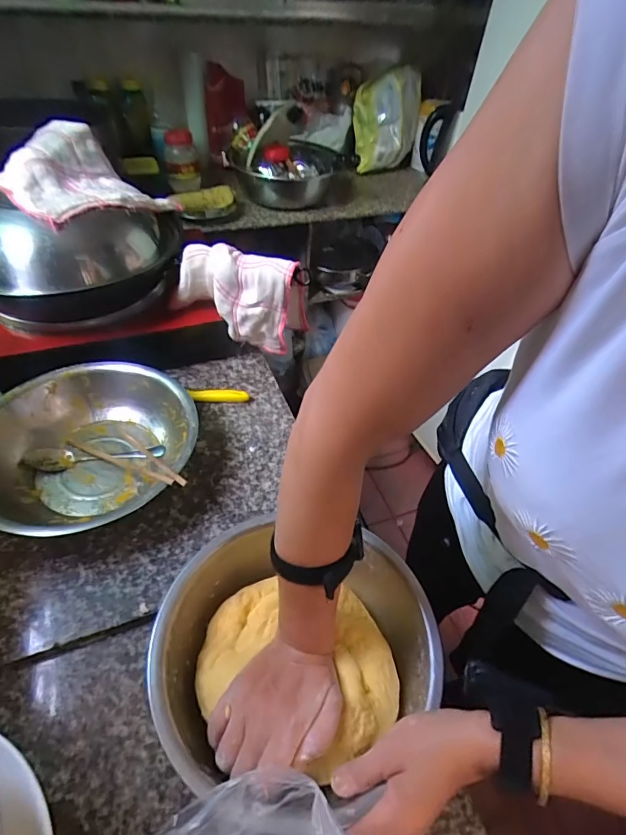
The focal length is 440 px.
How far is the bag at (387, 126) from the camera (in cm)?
149.0
